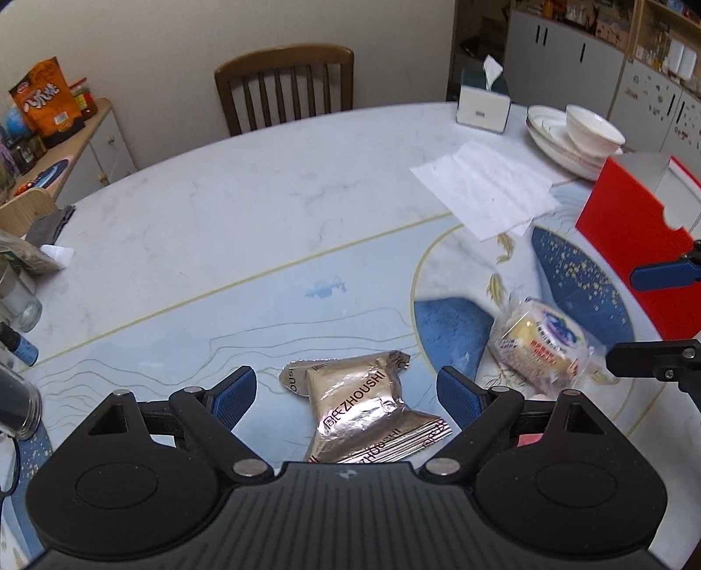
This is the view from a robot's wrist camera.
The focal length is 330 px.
Query: How far does the point at [551, 255] lie from the point of view of this shot? Tell me briefly.
Result: About 307 mm.
Query: Less than 300 mm between the lens and the point at [511, 195]?
Result: No
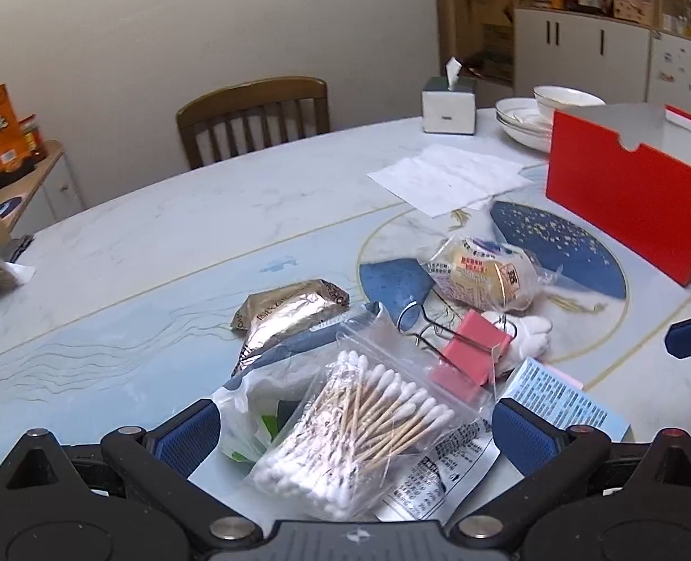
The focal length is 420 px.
Query: How far does the point at [376, 335] lie from the point of view of this shot? Tell me briefly.
Result: About 210 mm.
Query: Less than 180 mm between the lens and the point at [108, 273]?
Result: No
